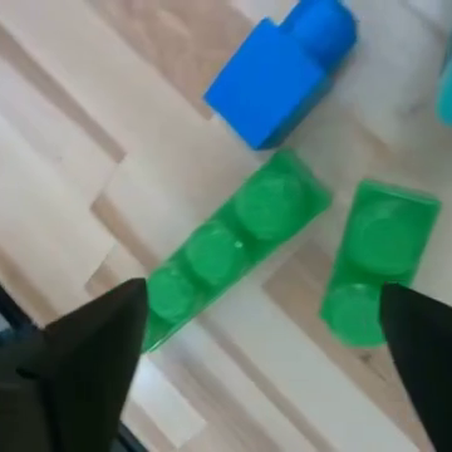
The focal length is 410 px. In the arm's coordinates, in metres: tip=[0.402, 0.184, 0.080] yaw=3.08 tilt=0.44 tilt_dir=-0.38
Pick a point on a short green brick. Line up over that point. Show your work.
Short green brick: at (377, 256)
Going straight down, the gripper lands at: (326, 229)
Offset right in the picture ≈ 0.024 m
Offset up in the picture ≈ 0.000 m
Picture right, in the arm's axes = (cos(yaw), sin(yaw)) = (cos(3.08), sin(3.08)) = (-0.998, 0.062)
Picture up, in the arm's axes = (-sin(yaw), cos(yaw)) = (-0.062, -0.998)
Move = offset right × picture right + offset up × picture up = 0.024 × (-0.998, 0.062) + 0.000 × (-0.062, -0.998) = (-0.024, 0.001) m
New position = tip + move = (0.402, 0.184) + (-0.024, 0.001) = (0.378, 0.185) m
Length of the move = √((-0.024)² + 0.001²) = 0.024 m
Lined up already (within 0.02 m)? 0.024 ≥ 0.02, so no
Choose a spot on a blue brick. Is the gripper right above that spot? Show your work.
Blue brick: at (279, 68)
Going straight down, the gripper lands at: (326, 229)
Offset right in the picture ≈ -0.015 m
Offset up in the picture ≈ 0.066 m
Picture right, in the arm's axes = (cos(yaw), sin(yaw)) = (cos(3.08), sin(3.08)) = (-0.998, 0.062)
Picture up, in the arm's axes = (-sin(yaw), cos(yaw)) = (-0.062, -0.998)
Move = offset right × picture right + offset up × picture up = -0.015 × (-0.998, 0.062) + 0.066 × (-0.062, -0.998) = (0.011, -0.067) m
New position = tip + move = (0.402, 0.184) + (0.011, -0.067) = (0.413, 0.117) m
Length of the move = √(0.011² + (-0.067)²) = 0.068 m
Lined up (within 0.02 m)? 0.068 ≥ 0.02, so no
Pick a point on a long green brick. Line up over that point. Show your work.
Long green brick: at (226, 252)
Going straight down, the gripper lands at: (326, 229)
Offset right in the picture ≈ -0.033 m
Offset up in the picture ≈ -0.004 m
Picture right, in the arm's axes = (cos(yaw), sin(yaw)) = (cos(3.08), sin(3.08)) = (-0.998, 0.062)
Picture up, in the arm's axes = (-sin(yaw), cos(yaw)) = (-0.062, -0.998)
Move = offset right × picture right + offset up × picture up = -0.033 × (-0.998, 0.062) + (-0.004) × (-0.062, -0.998) = (0.033, 0.002) m
New position = tip + move = (0.402, 0.184) + (0.033, 0.002) = (0.435, 0.186) m
Length of the move = √(0.033² + 0.002²) = 0.033 m
Lined up already (within 0.02 m)? 0.033 ≥ 0.02, so no
